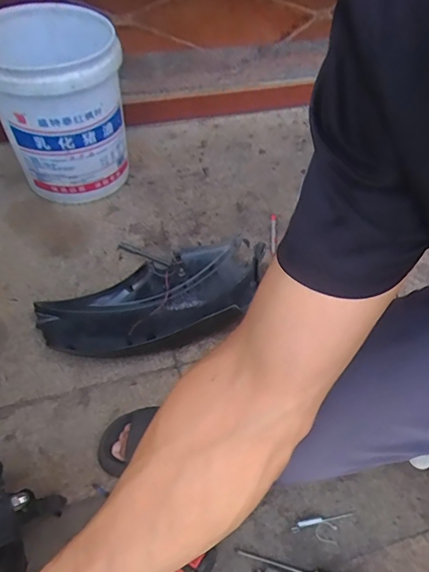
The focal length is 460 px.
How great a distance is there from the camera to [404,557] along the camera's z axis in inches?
25.89

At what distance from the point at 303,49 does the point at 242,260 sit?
0.871 m

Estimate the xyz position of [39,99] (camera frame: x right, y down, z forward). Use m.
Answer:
(-0.331, -0.354, 0.934)

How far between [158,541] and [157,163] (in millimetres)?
1056

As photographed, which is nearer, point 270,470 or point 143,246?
point 270,470

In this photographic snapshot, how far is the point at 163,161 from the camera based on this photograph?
1246mm

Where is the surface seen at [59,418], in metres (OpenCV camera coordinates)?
(-0.266, 0.229, 0.803)

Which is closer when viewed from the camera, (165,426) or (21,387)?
(165,426)

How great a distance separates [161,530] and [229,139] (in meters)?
1.178

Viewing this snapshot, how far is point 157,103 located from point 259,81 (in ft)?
1.057

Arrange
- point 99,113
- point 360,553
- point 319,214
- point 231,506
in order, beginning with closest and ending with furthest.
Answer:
point 319,214, point 231,506, point 360,553, point 99,113

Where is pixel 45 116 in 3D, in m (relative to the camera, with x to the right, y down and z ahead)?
(-0.329, -0.331, 0.959)

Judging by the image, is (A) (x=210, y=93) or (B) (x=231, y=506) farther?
(A) (x=210, y=93)

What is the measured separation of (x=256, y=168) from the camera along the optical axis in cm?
125.8

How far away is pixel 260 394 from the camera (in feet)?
0.923

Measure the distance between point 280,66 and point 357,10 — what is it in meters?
1.362

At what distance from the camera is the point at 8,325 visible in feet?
3.009

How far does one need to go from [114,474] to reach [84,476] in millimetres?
56

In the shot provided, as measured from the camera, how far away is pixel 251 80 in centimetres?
139.3

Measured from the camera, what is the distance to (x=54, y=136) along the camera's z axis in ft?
3.269

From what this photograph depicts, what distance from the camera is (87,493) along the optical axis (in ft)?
2.364

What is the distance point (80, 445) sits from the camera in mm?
775

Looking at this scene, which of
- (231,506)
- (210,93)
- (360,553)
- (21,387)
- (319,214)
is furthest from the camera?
(210,93)
